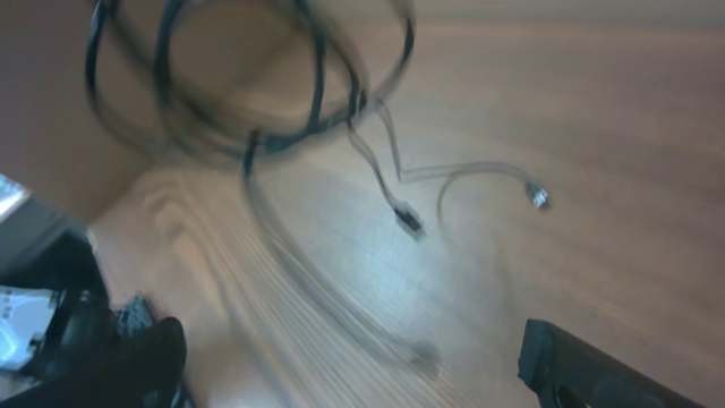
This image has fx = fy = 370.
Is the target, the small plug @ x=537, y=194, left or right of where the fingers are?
Right, no doubt.
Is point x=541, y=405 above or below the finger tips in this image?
Point x=541, y=405 appears below the finger tips in the image.
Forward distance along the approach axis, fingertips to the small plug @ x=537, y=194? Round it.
Roughly 31 centimetres ahead of the tips.
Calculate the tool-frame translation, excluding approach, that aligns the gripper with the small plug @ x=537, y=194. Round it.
It's 20 centimetres right and 9 centimetres down.
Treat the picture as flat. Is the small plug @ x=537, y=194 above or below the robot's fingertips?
The small plug @ x=537, y=194 appears above the robot's fingertips in the picture.
